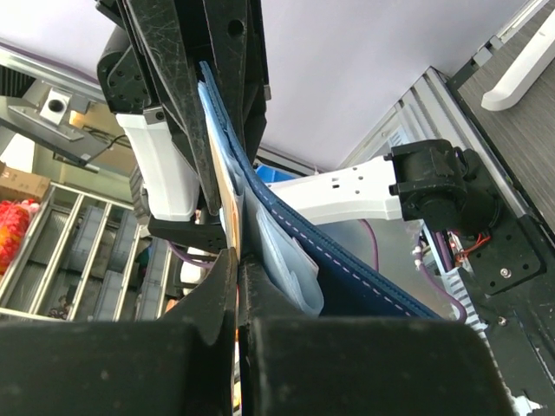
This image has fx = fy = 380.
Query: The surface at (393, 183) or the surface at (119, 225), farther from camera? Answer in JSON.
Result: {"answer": "surface at (119, 225)"}
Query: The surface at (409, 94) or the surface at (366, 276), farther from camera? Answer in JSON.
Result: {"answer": "surface at (409, 94)"}
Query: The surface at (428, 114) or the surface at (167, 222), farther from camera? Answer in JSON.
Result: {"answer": "surface at (428, 114)"}
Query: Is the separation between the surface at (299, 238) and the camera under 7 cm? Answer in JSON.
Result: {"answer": false}
